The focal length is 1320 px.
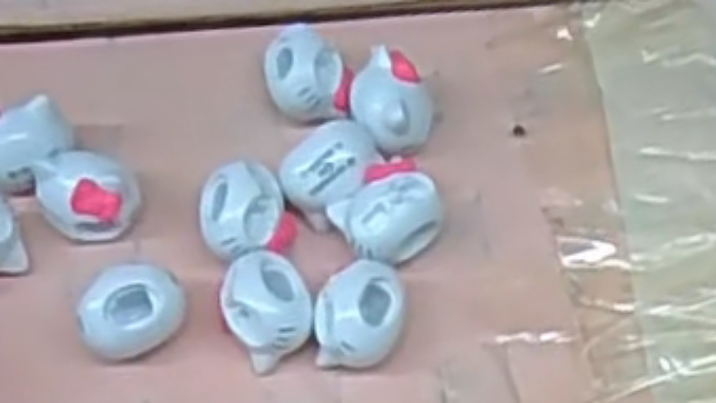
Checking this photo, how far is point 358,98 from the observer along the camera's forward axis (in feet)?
1.15

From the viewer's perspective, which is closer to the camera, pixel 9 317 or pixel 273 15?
pixel 9 317

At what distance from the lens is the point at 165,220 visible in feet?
1.15

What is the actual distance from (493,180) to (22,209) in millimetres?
122

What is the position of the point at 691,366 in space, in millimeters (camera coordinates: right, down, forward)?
(80, 40, 312)

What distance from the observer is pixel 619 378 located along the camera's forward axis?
31.2 centimetres

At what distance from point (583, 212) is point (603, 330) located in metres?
0.04

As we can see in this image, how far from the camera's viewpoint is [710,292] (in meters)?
0.32

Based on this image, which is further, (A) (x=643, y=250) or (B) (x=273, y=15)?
(B) (x=273, y=15)

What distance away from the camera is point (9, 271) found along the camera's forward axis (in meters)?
0.34

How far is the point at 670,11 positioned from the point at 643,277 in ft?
0.29

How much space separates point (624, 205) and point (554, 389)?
5.6 centimetres

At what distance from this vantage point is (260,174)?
0.33 m

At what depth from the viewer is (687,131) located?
1.144 ft

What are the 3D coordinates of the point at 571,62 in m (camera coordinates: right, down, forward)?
(0.059, -0.039, 0.364)

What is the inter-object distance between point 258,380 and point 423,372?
0.04m

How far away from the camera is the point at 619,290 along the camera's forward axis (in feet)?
1.07

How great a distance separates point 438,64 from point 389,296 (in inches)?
3.37

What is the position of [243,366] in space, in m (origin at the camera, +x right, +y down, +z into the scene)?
(-0.028, 0.040, 0.325)

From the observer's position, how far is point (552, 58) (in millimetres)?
366

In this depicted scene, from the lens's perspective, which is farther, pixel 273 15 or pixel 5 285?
pixel 273 15
